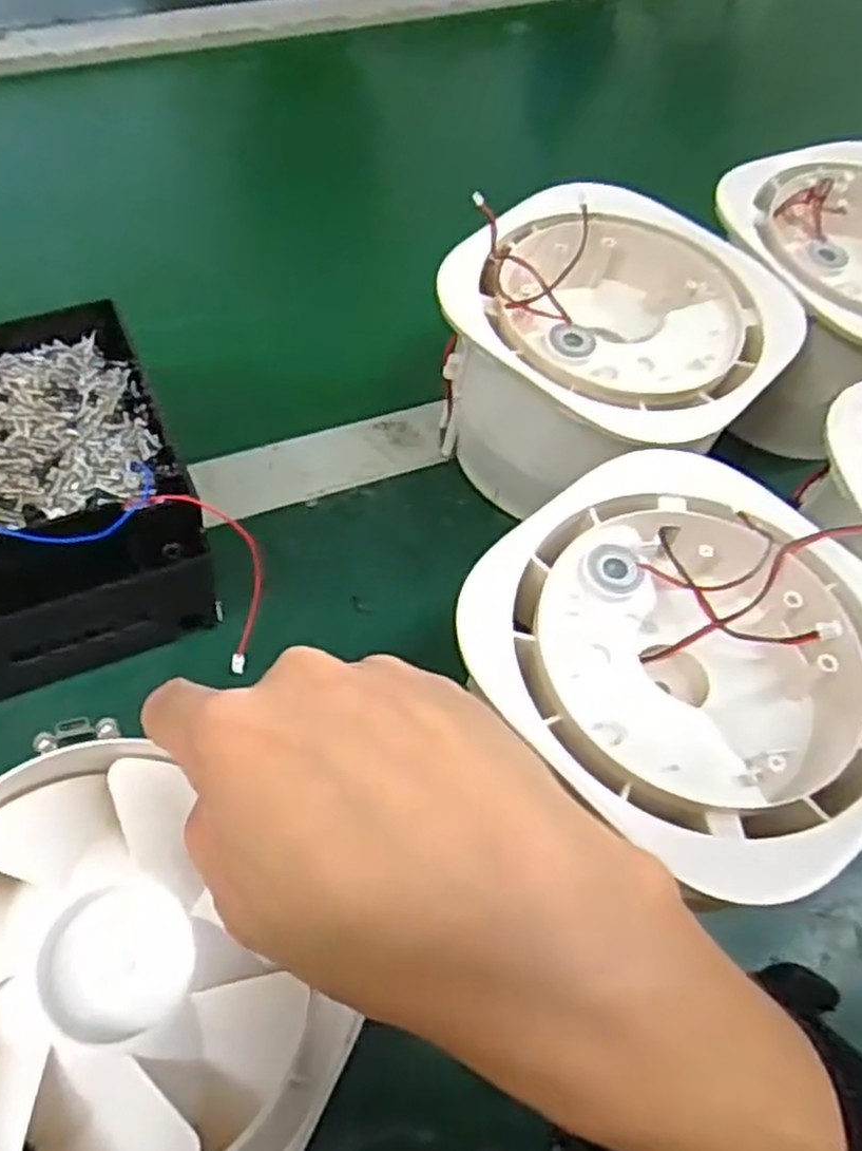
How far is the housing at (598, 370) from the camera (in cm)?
39.6
